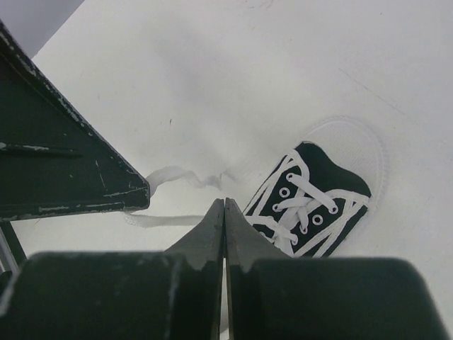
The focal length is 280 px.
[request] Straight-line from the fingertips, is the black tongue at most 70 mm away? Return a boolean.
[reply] False
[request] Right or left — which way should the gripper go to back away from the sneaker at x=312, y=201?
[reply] Left
